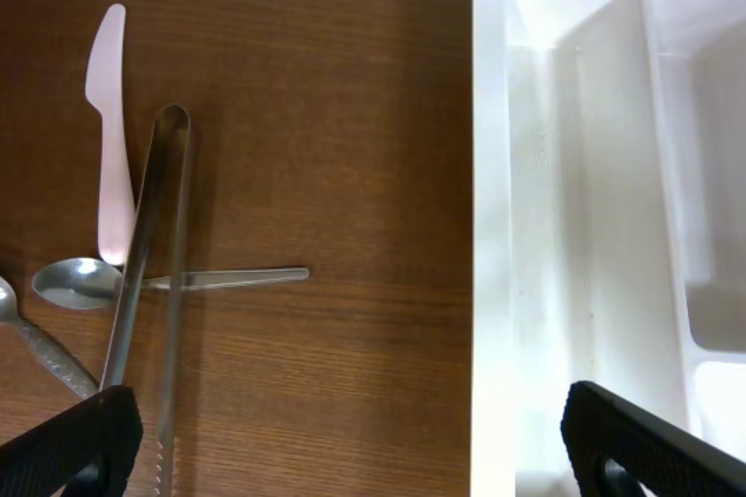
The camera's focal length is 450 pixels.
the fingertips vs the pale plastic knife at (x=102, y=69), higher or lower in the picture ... lower
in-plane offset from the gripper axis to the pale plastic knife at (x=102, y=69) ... left: 15.7 cm and up: 5.1 cm
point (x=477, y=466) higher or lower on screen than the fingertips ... lower
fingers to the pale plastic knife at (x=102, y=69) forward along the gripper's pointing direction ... 22.7 cm
